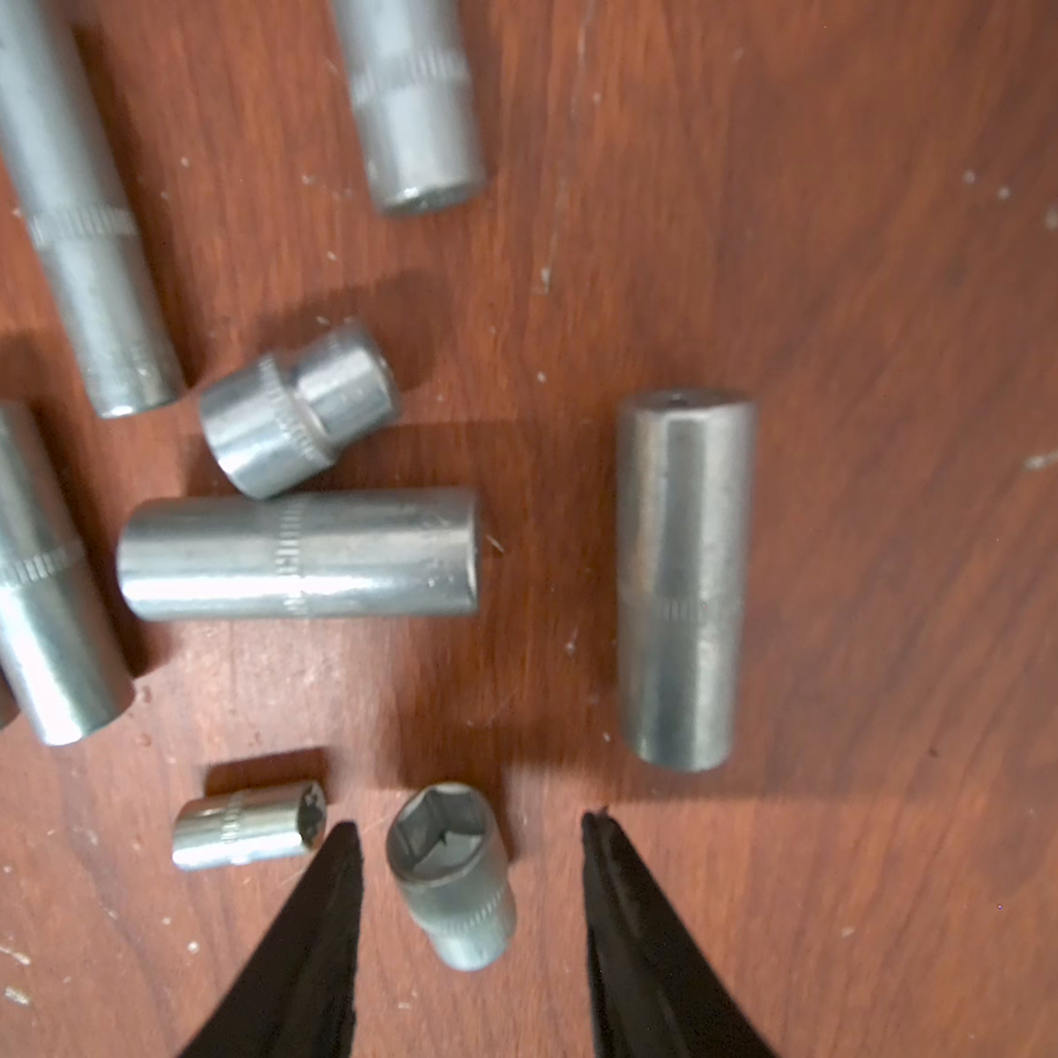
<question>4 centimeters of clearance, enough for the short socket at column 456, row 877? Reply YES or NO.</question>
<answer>YES.</answer>
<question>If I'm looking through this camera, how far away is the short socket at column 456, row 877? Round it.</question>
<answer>9 centimeters.</answer>
